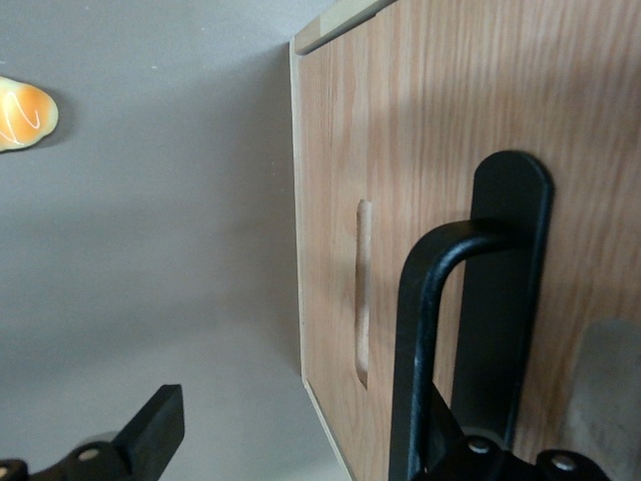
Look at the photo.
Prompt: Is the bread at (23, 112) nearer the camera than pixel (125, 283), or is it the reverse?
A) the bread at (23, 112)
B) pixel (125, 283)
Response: A

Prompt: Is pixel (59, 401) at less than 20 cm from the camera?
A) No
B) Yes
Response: A

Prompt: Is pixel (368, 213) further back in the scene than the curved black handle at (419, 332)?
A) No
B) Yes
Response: B

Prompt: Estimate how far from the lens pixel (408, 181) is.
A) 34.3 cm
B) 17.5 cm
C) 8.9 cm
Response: B

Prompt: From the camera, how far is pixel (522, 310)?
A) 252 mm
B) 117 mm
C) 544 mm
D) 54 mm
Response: B

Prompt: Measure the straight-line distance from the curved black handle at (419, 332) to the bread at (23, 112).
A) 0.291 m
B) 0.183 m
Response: A

